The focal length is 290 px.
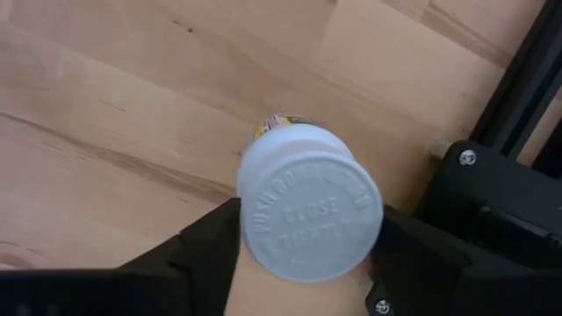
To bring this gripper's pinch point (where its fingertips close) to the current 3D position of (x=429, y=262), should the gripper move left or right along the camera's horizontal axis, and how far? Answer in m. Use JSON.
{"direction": "right", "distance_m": 0.026}

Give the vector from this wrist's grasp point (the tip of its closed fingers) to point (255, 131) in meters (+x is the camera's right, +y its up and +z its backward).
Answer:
(-0.024, 0.035, -0.058)

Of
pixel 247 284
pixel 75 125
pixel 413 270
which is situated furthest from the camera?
pixel 247 284

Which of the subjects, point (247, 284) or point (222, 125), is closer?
point (222, 125)

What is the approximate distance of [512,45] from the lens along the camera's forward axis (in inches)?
6.71

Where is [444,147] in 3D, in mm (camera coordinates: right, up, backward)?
(104, 7, -178)

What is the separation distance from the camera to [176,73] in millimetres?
157

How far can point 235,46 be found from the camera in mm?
157

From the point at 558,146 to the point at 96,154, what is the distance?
28.0cm

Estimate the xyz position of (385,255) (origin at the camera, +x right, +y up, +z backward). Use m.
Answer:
(0.034, -0.030, -0.090)

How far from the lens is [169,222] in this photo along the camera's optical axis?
0.18m

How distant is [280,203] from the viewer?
84 mm

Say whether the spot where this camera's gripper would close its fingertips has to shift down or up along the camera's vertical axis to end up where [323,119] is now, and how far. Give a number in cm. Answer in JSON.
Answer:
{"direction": "up", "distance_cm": 4.2}

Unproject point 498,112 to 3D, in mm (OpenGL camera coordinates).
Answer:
(130, 28, -168)

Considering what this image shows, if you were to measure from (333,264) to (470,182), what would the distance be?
0.354ft

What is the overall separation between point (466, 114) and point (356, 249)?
140 mm

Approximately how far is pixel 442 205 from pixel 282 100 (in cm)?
10.7

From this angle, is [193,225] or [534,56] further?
[534,56]

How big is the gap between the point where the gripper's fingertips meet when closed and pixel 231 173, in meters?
0.08

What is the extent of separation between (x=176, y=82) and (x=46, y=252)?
0.438 ft

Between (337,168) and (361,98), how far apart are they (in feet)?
0.33

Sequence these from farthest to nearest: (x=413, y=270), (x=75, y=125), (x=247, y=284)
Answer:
1. (x=247, y=284)
2. (x=75, y=125)
3. (x=413, y=270)

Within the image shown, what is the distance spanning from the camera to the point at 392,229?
0.09 metres

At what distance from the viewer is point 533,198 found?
0.15 meters

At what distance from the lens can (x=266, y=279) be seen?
194 mm

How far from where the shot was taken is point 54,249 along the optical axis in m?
0.17
